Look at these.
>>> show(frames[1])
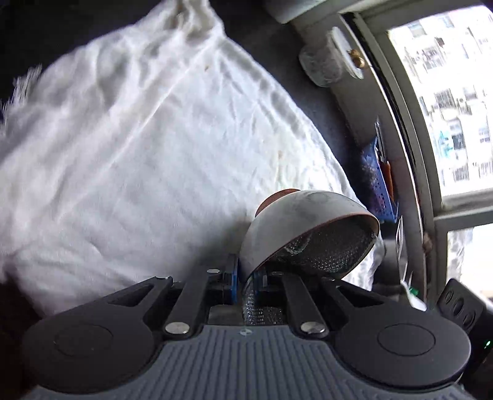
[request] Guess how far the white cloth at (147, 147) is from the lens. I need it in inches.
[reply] 5.5in
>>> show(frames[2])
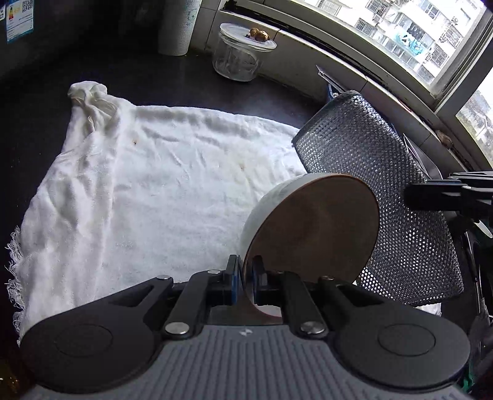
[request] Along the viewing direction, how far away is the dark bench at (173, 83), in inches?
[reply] 11.7in
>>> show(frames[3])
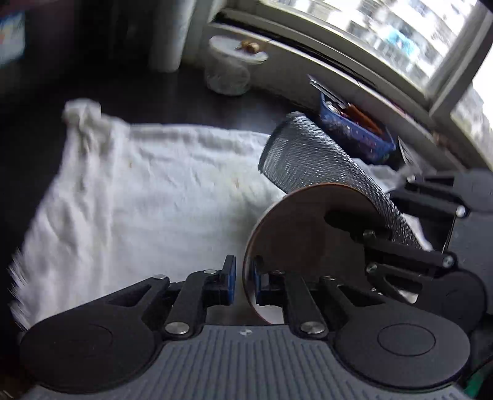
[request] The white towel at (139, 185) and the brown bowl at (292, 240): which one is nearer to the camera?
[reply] the brown bowl
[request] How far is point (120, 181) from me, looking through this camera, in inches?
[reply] 7.9in
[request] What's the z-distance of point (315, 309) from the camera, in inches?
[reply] 2.7in
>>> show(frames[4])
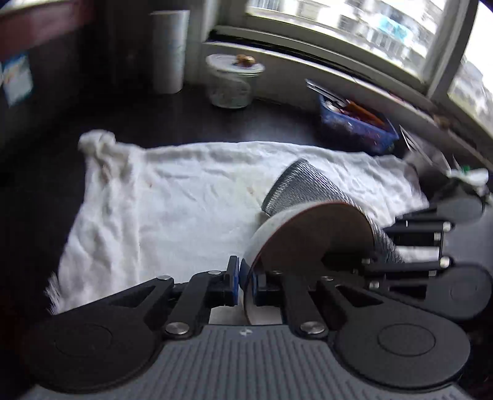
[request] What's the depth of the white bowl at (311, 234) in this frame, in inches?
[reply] 6.0in
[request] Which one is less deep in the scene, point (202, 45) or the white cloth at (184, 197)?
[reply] the white cloth at (184, 197)
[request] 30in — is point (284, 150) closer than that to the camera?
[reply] yes
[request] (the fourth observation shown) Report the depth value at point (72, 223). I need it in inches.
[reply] 7.7in
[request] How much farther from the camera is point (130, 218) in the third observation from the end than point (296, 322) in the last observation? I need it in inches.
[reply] 4.3in
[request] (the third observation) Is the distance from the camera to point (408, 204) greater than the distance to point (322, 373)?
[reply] yes
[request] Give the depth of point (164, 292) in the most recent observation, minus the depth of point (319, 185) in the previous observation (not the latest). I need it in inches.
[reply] -2.4in
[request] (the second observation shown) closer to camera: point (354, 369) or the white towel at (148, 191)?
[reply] point (354, 369)
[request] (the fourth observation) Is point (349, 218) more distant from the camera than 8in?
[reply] no
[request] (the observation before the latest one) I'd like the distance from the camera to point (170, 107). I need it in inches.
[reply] 11.8in
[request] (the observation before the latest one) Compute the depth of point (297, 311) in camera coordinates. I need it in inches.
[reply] 2.7in
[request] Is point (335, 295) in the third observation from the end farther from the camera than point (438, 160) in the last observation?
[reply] no
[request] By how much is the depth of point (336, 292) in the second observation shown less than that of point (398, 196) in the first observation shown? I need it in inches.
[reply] 14.0in
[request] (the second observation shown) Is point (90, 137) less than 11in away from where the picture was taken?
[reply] yes
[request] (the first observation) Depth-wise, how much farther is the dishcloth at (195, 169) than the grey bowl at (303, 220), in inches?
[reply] 2.0in
